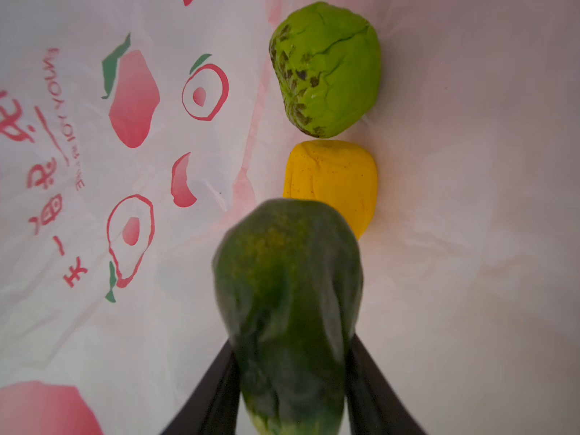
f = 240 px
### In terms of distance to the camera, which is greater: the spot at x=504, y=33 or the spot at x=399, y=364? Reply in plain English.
Given the spot at x=504, y=33 and the spot at x=399, y=364, the farther one from the lens is the spot at x=399, y=364.

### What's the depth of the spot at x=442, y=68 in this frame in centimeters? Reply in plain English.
The distance between the lens and the spot at x=442, y=68 is 12.8 centimetres.

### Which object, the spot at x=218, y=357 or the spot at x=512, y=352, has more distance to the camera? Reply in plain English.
Measured from the camera, the farther of the spot at x=218, y=357 and the spot at x=512, y=352 is the spot at x=512, y=352.

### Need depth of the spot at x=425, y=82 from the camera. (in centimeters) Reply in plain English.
The camera depth at the spot at x=425, y=82 is 13.7 centimetres.

